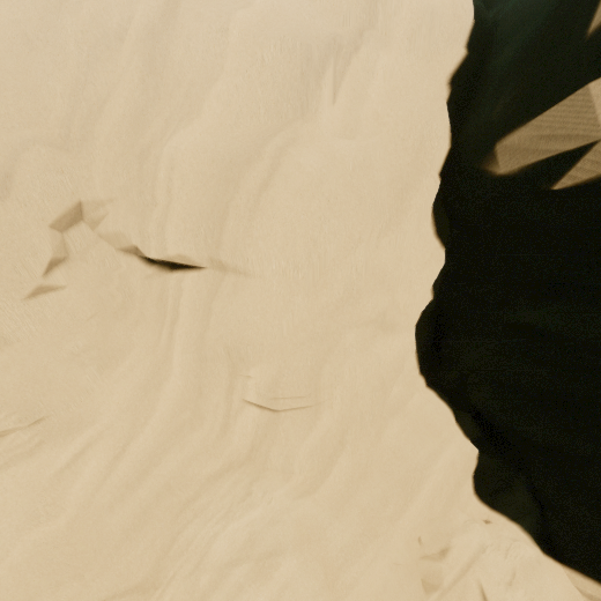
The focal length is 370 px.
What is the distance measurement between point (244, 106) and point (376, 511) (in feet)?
26.5

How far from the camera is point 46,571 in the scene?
19.3 feet

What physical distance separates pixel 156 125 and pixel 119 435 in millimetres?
5738

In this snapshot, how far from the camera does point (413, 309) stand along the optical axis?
7.79 meters

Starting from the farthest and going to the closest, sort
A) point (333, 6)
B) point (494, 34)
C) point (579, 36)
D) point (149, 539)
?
point (494, 34)
point (149, 539)
point (333, 6)
point (579, 36)

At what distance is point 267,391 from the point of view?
21.8ft

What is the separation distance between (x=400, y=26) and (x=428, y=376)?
8.04 metres

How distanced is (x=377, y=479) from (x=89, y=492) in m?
5.87

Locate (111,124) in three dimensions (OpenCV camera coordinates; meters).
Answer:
(-3.05, -2.83, 5.87)

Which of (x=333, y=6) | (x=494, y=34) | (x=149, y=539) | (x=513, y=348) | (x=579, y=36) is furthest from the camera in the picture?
(x=513, y=348)

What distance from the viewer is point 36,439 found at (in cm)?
639

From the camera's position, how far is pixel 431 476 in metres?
8.97

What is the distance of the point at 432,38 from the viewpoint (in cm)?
693

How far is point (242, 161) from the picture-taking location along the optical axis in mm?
5710

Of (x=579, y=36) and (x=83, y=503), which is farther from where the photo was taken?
(x=83, y=503)

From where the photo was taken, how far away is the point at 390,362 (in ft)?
23.7

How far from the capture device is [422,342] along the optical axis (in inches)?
392

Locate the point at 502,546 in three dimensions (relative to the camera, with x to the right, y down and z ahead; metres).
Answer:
(4.94, 6.07, 9.25)

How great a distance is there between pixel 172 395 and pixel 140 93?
546cm

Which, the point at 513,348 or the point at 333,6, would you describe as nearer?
the point at 333,6

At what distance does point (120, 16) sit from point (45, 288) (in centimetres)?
462

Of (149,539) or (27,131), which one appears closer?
(27,131)

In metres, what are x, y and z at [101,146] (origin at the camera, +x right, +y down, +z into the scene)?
(-3.27, -2.51, 5.93)
